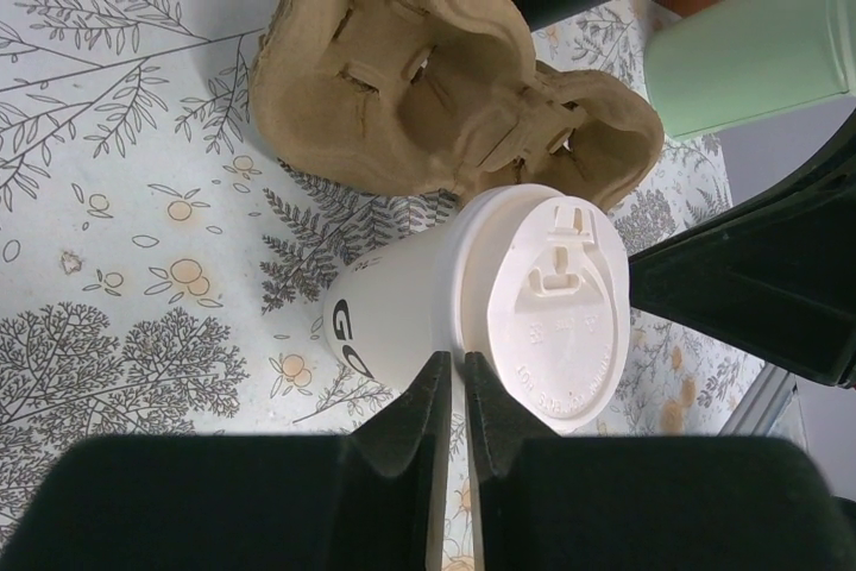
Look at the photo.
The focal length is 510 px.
Quick one: fingertip distance to the cup at (503,284)? Tell me briefly. -> Estimated at 24 mm.
